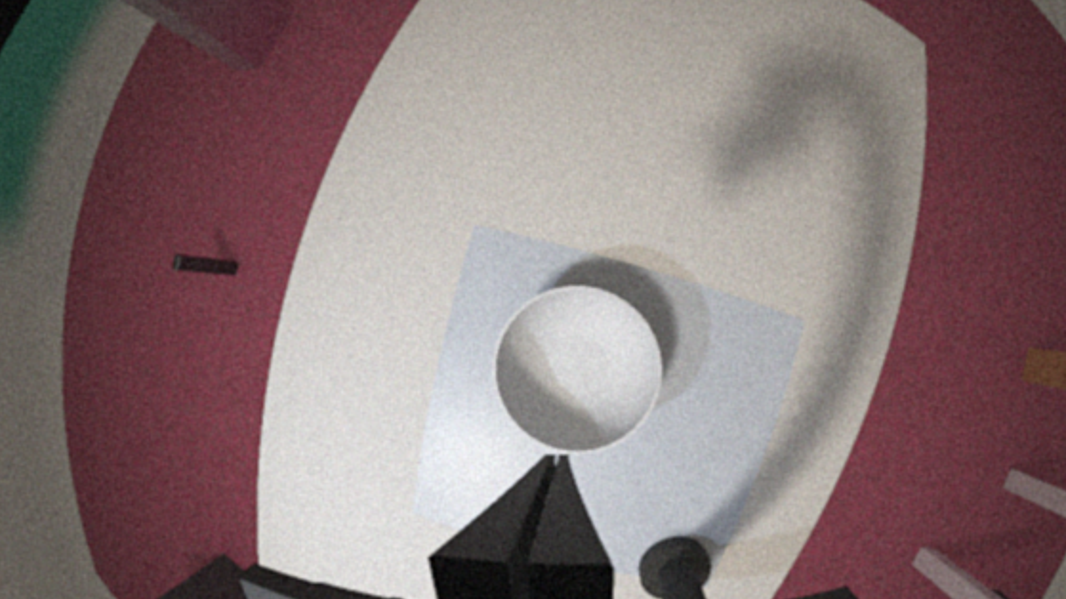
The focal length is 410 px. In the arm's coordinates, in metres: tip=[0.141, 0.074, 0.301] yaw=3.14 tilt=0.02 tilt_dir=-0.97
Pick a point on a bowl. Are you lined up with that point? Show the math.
Bowl: pixel (576, 371)
Spot straight below the gripper: (584, 365)
Gap right in the picture ≈ -0.008 m
Gap up in the picture ≈ -0.005 m
Picture right, in the arm's axes = (cos(yaw), sin(yaw)) = (cos(3.14), sin(3.14)) = (-1.000, 0.002)
Picture up, in the arm's axes = (-sin(yaw), cos(yaw)) = (-0.002, -1.000)
Move = gap right * picture right + gap up * picture up = -0.008 * (-1.000, 0.002) + (-0.005) * (-0.002, -1.000) = (0.008, 0.005) m
New position = tip + move = (0.141, 0.074) + (0.008, 0.005) = (0.149, 0.079) m
Distance to move = sqrt(0.008^2 + 0.005^2) = 0.009 m
Lined up (within 0.02 m)? 0.009 < 0.02, so yes
